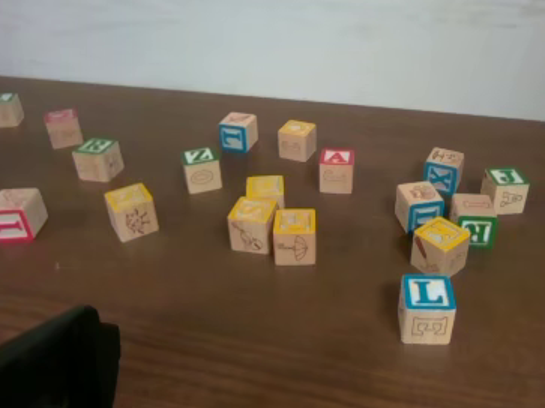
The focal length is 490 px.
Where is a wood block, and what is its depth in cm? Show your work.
Location: (99, 164)
Edge pixels: (98, 138), (98, 180)
Apparent size = 180 − 138 = 42 px
Real size ≈ 4.0 cm
Depth = focal length × real size ÷ apparent size = 490 × 4.0 ÷ 42 = 46.7 cm
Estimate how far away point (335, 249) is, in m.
0.384
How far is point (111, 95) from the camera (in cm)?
64.9
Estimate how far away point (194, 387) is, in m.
0.275
